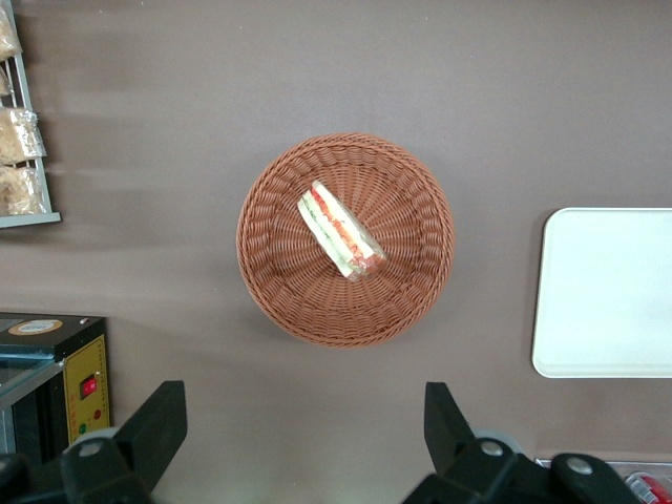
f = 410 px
Which sits in front relative to the camera, the sandwich near x=338, y=232 or the tray near x=604, y=295?
a. the sandwich
b. the tray
Answer: a.
Check: the basket near x=274, y=285 nearer than 100cm to camera?
a. Yes
b. No
Answer: a.
Pixel x=39, y=242 vs pixel x=457, y=415, which is nearer the lens?
a. pixel x=457, y=415
b. pixel x=39, y=242
Answer: a.
Which of pixel x=541, y=483 or pixel x=337, y=279 is the shorter distance from the camera?
a. pixel x=337, y=279
b. pixel x=541, y=483
Answer: b.
Find the depth of pixel x=633, y=233.
a. 130.8cm
b. 27.6cm
c. 12.6cm
d. 60.0cm
Answer: d.
Depth estimate for pixel x=371, y=327, please.
a. 29.6cm
b. 58.7cm
Answer: b.
How far back from the lens is pixel x=428, y=230?
a. 26.0cm
b. 57.1cm
Answer: b.
Measure how far the tray near x=604, y=295 and the basket near x=274, y=285 are from each other.
a. 27.8cm
b. 15.5cm
c. 49.9cm
d. 89.5cm
Answer: c.
